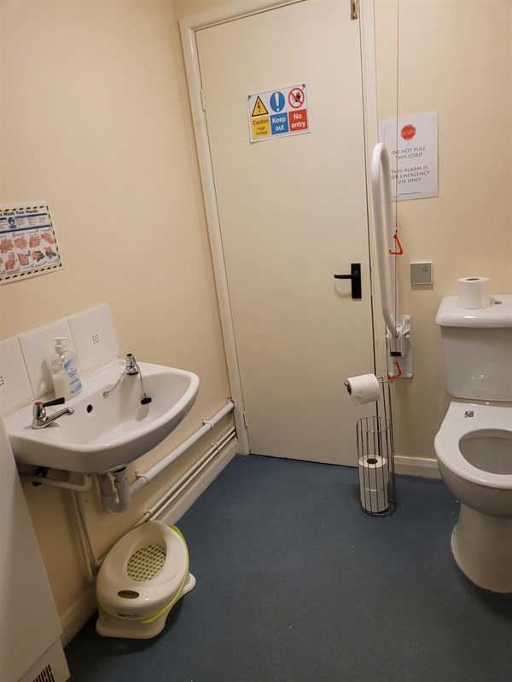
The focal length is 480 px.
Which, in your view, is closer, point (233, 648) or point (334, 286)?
point (233, 648)

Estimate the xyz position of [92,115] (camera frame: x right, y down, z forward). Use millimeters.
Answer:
(-559, -773, 1652)

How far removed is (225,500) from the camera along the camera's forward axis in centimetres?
224

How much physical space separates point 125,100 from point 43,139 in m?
0.45

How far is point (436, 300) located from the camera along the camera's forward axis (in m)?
2.00

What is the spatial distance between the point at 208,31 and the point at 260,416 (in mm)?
1784

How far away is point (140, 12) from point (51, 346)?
1.36 m

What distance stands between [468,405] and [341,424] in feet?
2.13

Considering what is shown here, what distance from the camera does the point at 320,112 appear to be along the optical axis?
1965 millimetres

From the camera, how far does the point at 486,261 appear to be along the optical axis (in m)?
1.88

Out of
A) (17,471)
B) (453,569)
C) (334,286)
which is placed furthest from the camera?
(334,286)

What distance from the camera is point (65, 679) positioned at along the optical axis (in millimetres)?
1460

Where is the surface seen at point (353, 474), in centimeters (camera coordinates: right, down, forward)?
(47, 64, 233)

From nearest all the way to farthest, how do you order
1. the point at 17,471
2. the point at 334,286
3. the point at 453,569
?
the point at 17,471 → the point at 453,569 → the point at 334,286

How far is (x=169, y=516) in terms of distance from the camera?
6.85 ft

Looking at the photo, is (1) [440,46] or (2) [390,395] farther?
(2) [390,395]

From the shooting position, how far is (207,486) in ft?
7.76

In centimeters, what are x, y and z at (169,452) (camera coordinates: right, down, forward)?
(-37, 48, 208)

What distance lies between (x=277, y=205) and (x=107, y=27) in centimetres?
92

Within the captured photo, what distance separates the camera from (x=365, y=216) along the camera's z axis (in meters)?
2.01

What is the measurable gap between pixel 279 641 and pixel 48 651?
2.27ft

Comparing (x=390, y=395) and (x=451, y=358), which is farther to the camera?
(x=390, y=395)

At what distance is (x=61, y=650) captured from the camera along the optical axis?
145 centimetres
